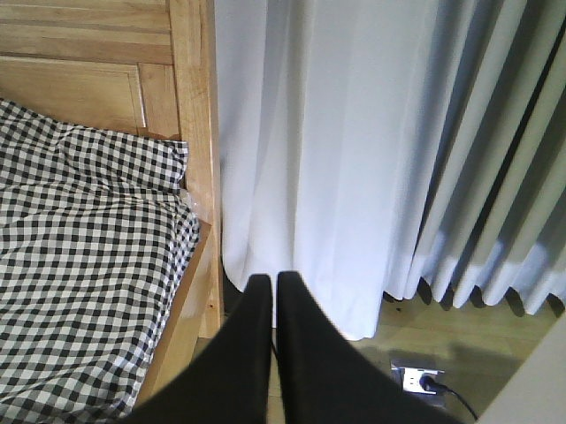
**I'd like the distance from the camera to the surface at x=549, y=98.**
~926 millimeters.

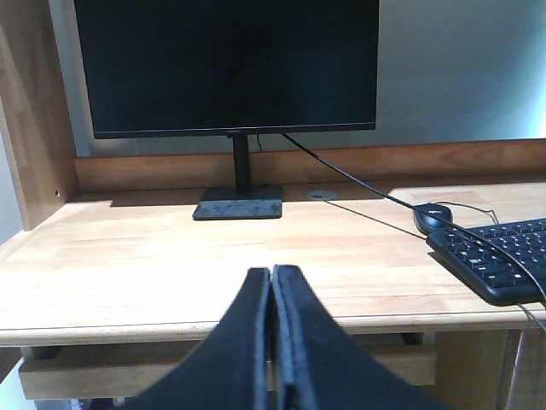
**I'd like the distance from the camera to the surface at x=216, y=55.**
~788 millimeters.

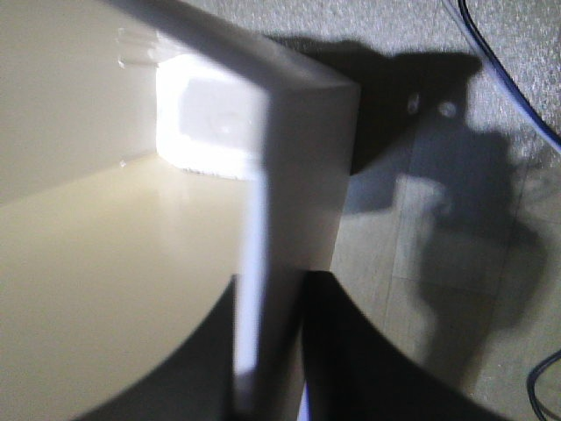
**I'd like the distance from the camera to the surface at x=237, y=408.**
~74 millimeters.

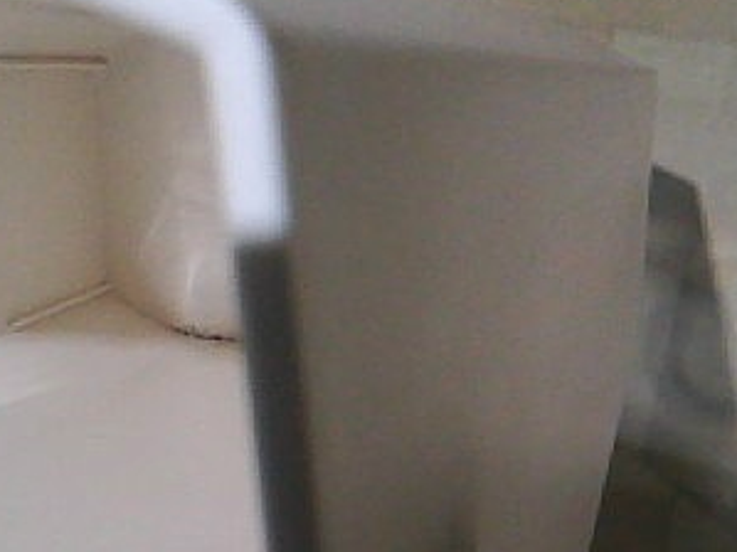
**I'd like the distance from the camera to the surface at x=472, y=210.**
~113 millimeters.

